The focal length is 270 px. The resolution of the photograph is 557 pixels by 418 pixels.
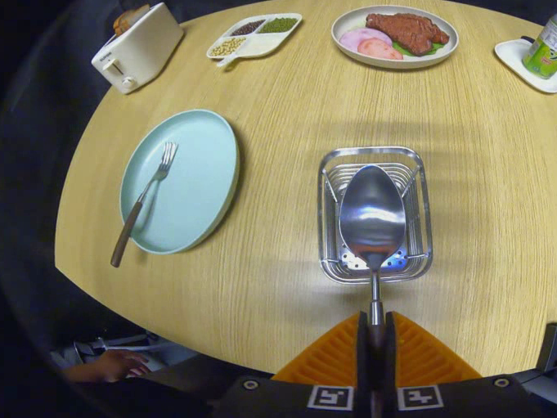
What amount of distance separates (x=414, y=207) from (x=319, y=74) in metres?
0.252

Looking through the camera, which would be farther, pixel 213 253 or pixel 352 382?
pixel 213 253

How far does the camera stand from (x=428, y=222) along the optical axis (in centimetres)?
23.0

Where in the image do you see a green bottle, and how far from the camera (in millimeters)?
[556, 42], 133 millimeters

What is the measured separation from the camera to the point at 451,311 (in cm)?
20.4

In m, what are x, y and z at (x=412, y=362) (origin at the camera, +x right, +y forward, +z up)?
(0.045, 0.079, -0.071)

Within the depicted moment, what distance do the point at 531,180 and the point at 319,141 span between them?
0.259 meters

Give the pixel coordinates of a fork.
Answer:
(143, 201)

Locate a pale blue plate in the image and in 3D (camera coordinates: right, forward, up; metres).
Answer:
(195, 187), at (-0.110, 0.336, 0.030)

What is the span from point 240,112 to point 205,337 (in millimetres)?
336

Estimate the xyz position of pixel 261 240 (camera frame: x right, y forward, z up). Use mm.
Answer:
(-20, 294, -39)

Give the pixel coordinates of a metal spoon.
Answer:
(371, 214)

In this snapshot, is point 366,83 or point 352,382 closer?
point 352,382

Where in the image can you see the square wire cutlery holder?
(331, 233)

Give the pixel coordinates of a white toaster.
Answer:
(137, 48)

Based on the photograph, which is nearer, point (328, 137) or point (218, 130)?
point (328, 137)

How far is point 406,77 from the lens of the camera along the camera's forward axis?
29.0cm

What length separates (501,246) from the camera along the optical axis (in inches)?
7.85

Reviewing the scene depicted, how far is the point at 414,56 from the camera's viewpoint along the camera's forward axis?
29.1 cm

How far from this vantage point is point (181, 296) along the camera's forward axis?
1.042 feet

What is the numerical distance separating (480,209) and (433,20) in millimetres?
376

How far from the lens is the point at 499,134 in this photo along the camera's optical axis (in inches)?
8.92

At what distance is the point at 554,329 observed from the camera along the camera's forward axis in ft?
0.458
